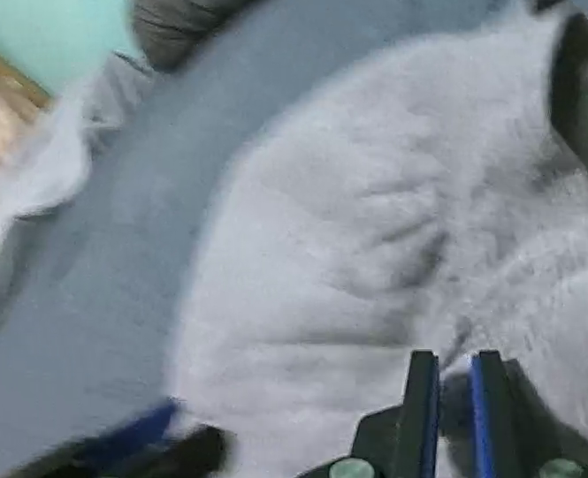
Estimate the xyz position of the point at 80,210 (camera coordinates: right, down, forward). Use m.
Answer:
(-0.443, -0.054, 1.051)

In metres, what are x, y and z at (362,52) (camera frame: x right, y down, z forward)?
(0.057, -0.172, 0.476)

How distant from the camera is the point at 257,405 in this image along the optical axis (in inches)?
7.00

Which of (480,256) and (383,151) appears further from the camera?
(383,151)

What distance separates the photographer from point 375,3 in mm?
548

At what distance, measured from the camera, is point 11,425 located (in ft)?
2.04

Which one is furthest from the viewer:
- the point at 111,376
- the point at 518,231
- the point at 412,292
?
the point at 111,376

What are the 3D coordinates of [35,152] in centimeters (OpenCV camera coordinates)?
(-82.2, -25.2, 153.7)

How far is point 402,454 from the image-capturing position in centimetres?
8.6

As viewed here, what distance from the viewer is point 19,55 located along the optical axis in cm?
186.7

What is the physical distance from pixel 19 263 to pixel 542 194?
3.968 feet

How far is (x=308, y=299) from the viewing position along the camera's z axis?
169 mm

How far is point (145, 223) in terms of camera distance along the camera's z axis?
632mm

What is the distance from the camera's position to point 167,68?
45.28 inches

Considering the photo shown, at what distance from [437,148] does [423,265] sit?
0.03 metres

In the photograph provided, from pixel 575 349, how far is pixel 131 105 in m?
1.49

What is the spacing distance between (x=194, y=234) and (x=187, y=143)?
27.3cm

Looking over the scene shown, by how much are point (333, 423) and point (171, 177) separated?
0.56 m

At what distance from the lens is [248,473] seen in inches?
6.88

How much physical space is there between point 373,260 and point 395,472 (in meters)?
0.08

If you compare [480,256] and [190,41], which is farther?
[190,41]

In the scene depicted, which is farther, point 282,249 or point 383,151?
point 282,249

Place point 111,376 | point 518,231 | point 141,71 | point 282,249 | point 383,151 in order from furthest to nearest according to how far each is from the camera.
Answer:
point 141,71 → point 111,376 → point 282,249 → point 383,151 → point 518,231
